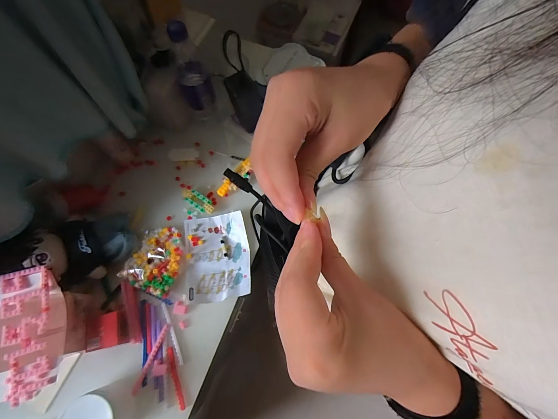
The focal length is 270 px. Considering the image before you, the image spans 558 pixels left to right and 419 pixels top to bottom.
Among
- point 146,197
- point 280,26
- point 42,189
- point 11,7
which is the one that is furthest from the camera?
point 280,26

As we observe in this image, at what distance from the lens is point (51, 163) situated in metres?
0.41

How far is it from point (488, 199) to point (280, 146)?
0.11 m

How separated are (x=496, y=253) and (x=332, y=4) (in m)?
1.56

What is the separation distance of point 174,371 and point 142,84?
1.695 ft

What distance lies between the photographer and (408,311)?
0.17 meters

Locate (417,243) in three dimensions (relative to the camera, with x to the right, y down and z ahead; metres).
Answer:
(0.087, 0.021, 0.169)

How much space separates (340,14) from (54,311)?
1.53m

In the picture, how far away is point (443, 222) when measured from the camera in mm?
155

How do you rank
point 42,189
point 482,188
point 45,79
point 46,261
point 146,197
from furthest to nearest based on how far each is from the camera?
point 146,197
point 42,189
point 46,261
point 45,79
point 482,188

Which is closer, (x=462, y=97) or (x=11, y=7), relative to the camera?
(x=462, y=97)

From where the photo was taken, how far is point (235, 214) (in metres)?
0.54

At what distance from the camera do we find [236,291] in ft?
1.58

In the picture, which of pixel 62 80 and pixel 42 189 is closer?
pixel 62 80

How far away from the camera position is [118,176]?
0.56 m

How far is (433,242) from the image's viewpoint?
15.8 centimetres

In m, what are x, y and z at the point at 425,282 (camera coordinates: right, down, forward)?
(0.087, 0.043, 0.160)

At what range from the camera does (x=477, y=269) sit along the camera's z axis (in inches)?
5.29

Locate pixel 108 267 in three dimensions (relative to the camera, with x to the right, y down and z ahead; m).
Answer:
(-0.311, 0.105, 0.488)

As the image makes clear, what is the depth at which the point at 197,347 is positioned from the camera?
48.2 cm

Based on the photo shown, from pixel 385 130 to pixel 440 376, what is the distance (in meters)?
0.17

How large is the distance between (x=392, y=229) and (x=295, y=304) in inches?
3.75
